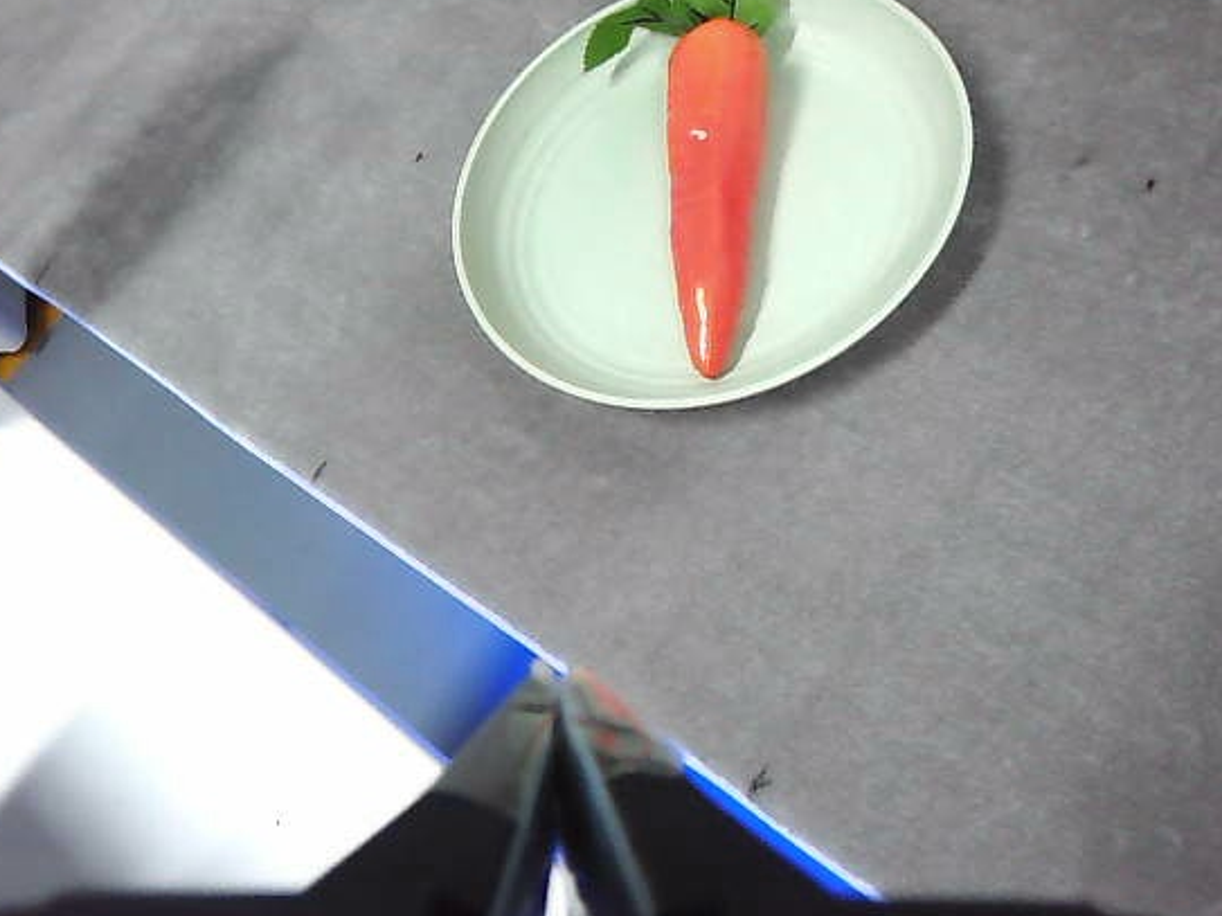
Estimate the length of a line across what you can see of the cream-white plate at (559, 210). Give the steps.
Physical size: about 19.8 cm
Edges: (453, 242), (971, 144)
Size in pixels = sqrt((971 - 453)^2 + (242 - 144)^2) = 527 px
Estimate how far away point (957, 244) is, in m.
0.37
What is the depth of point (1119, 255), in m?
0.35
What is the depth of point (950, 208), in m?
0.35
